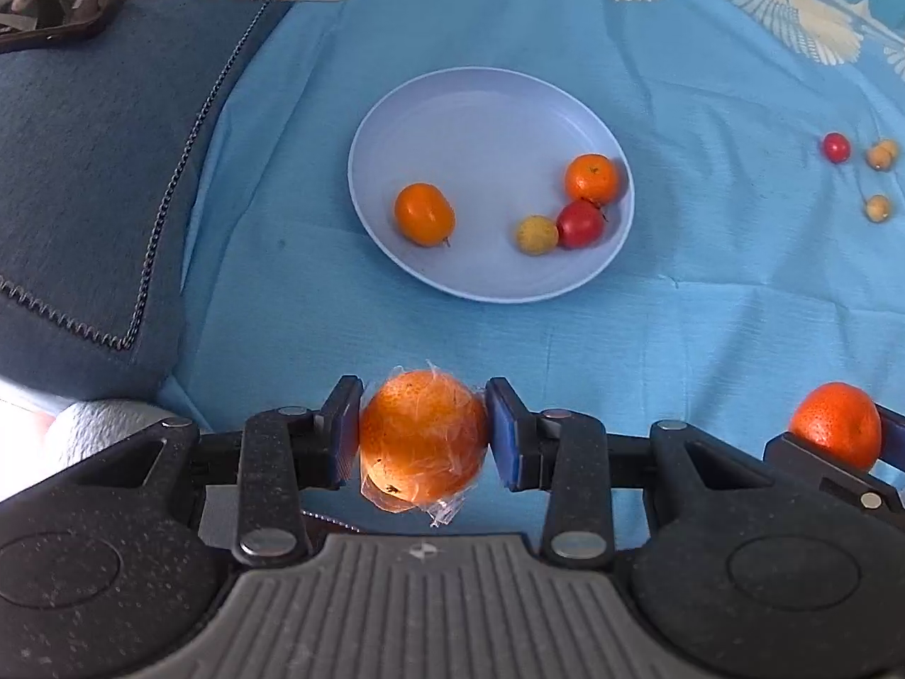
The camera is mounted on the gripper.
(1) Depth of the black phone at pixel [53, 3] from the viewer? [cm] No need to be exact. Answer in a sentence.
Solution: The black phone at pixel [53, 3] sits 22 cm from the camera.
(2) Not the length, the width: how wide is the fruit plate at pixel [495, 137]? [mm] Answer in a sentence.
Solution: The real-world width of the fruit plate at pixel [495, 137] is close to 198 mm.
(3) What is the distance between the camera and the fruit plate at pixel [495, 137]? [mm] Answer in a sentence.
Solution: The estimated depth of the fruit plate at pixel [495, 137] from the camera is 385 mm.
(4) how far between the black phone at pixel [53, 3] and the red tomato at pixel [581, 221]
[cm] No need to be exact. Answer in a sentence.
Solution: Between the black phone at pixel [53, 3] and the red tomato at pixel [581, 221], the distance is 36 cm.
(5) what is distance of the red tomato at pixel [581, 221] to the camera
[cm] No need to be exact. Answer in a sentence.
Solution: The red tomato at pixel [581, 221] lies at roughly 34 cm from the camera.
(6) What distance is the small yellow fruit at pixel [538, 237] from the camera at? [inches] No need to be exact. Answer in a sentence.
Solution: The distance from the camera to the small yellow fruit at pixel [538, 237] is 13 in.
